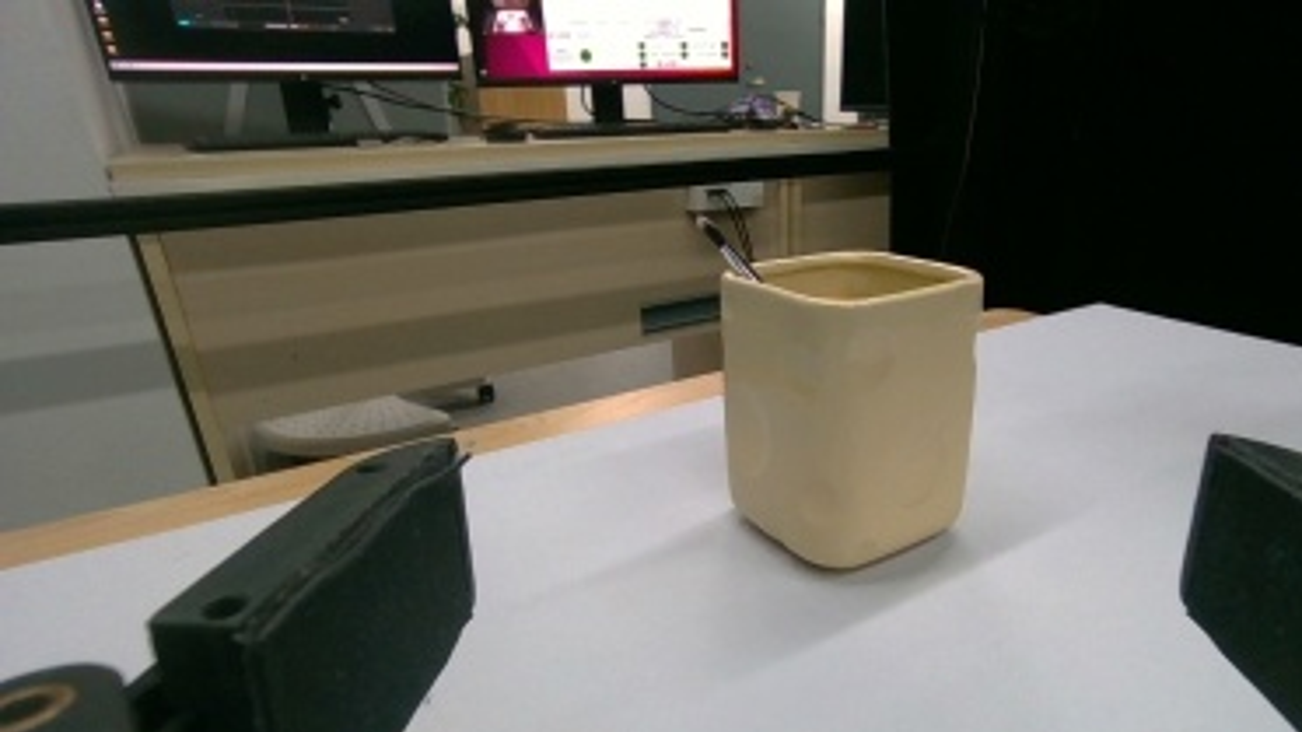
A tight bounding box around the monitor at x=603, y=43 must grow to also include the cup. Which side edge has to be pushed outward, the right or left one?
right
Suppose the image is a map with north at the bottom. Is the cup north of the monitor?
yes
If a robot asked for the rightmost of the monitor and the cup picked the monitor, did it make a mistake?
yes
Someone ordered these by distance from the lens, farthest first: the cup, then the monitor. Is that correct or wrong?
wrong
